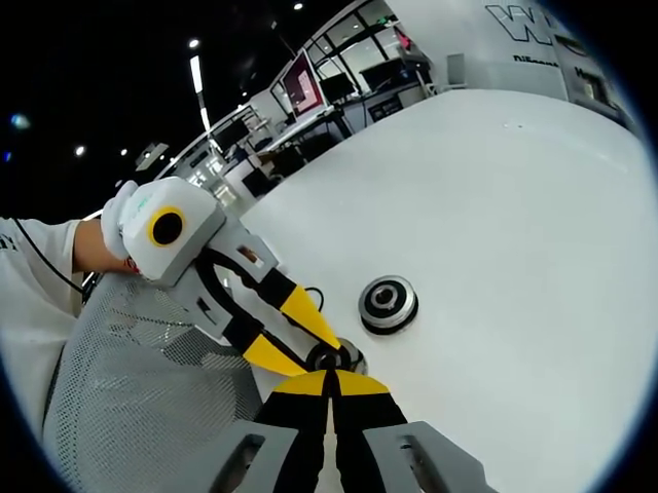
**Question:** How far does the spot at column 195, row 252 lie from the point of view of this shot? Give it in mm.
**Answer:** 144

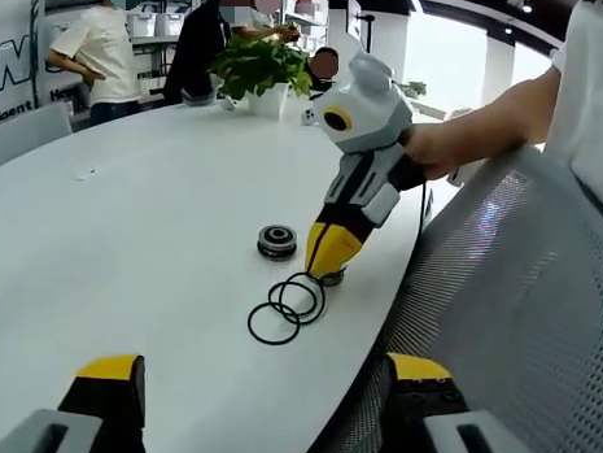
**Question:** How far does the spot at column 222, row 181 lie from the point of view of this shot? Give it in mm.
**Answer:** 442

